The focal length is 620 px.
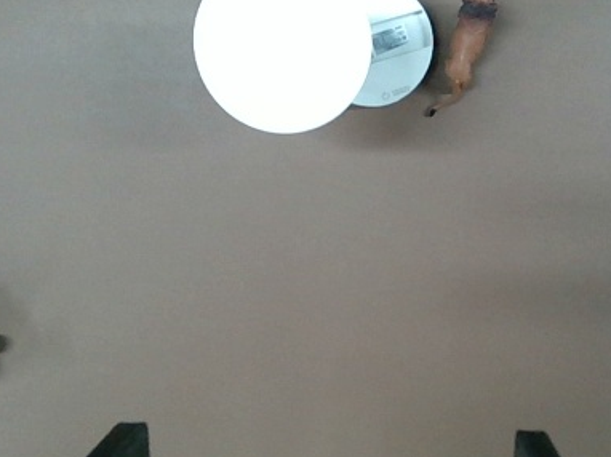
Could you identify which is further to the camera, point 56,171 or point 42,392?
point 42,392

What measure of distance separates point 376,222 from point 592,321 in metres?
0.256

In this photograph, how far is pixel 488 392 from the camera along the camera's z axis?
66.9 centimetres

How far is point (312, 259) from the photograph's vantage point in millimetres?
669

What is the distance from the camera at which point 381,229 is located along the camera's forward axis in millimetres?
652

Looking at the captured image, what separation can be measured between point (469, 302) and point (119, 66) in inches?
17.39

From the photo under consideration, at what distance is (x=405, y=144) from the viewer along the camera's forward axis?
63.1cm

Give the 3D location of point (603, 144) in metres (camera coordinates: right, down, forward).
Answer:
(0.303, -0.086, 0.600)

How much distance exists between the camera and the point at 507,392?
666mm

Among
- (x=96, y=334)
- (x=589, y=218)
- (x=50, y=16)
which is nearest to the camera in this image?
(x=589, y=218)

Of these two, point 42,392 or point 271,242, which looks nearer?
point 271,242

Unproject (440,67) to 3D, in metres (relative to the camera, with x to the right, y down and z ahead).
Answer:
(0.136, -0.162, 0.612)

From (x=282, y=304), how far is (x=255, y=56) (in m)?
0.334

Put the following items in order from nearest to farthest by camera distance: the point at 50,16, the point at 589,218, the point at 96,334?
the point at 589,218
the point at 50,16
the point at 96,334

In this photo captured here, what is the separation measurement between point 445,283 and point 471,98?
196 millimetres

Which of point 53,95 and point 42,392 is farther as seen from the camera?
point 42,392

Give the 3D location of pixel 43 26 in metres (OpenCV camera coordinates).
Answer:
(-0.265, -0.207, 0.662)

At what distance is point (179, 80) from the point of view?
653mm

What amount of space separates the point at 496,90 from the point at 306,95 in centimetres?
27.3

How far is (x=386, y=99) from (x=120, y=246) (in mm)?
330

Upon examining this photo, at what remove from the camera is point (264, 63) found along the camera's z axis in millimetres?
414

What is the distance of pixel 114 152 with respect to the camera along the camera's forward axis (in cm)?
67.8

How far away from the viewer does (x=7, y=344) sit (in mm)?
743
